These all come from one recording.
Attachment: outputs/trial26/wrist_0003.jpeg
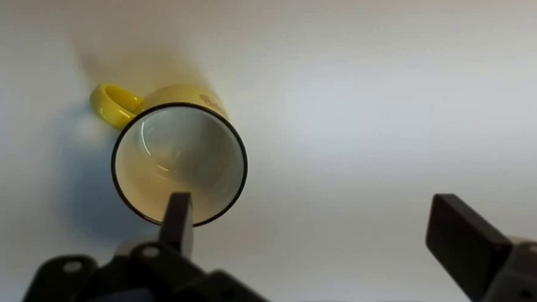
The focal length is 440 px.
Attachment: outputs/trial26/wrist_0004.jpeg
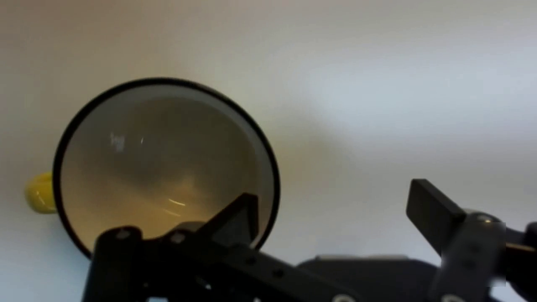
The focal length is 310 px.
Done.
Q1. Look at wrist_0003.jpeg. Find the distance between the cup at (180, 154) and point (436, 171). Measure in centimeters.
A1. 24.8 cm

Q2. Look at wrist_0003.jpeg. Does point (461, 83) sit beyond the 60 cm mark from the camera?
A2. no

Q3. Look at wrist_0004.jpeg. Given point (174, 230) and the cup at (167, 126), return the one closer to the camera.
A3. point (174, 230)

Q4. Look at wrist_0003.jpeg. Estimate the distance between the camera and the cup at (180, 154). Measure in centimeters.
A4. 39.0 cm

